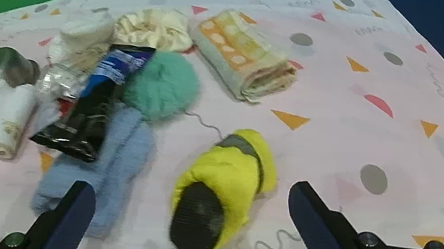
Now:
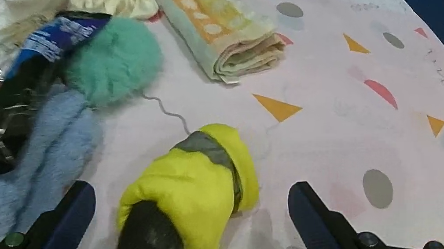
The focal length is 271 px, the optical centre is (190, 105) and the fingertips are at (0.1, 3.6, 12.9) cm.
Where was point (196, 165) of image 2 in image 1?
[231, 155]
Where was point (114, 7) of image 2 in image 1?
[155, 41]
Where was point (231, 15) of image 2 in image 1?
[252, 48]
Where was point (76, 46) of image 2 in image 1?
[132, 74]
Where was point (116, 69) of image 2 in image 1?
[165, 91]
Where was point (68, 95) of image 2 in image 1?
[128, 111]
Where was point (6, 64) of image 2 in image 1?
[77, 86]
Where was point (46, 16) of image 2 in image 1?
[101, 48]
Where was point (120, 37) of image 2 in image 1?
[165, 67]
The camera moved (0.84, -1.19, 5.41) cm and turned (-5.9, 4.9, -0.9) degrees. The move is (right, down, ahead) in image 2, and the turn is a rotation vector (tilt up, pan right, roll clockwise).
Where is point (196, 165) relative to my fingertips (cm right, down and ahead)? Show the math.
In image 1: (231, 155)
Lens distortion: small
Without the rotation = (231, 155) rotated by (5.9, -4.9, 0.9) degrees = (207, 127)
Parallax in y = 127 - 165 = -38 px
Pixels from centre = 127 - 105 = 22 px
Depth = (focal length * move down - pixels from centre * move ahead) / parallax = (271 * (-1.19) - 22 * 5.41) / (-38) = (-322.49 - 119.02) / (-38) = -441.51 / (-38) = 11.6 cm
Right of the camera = (x - centre x) * depth / focal length = (196 - 190) * 11.6 / 271 = 0.3 cm
Down from the camera = (y - centre y) * depth / focal length = (165 - 105) * 11.6 / 271 = 2.6 cm
From the fingertips = (right, down, depth) - fingertips = (0.3, 2.6, 11.6) - (0.1, 3.6, 12.9) = (0.2, -1.0, -1.3) cm
Between the fingers? maybe
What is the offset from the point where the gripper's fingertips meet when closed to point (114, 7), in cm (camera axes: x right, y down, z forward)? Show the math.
In image 1: (155, 41)
Lens distortion: too large to triangulate
Estimated depth: about 23.8 cm
Right of the camera: about -7.2 cm
Down from the camera: about -9.3 cm
From the fingertips = (right, down, depth) - fingertips = (-7.2, -9.3, 23.8) - (0.1, 3.6, 12.9) = (-7.3, -12.9, 10.9) cm
Between the fingers? no
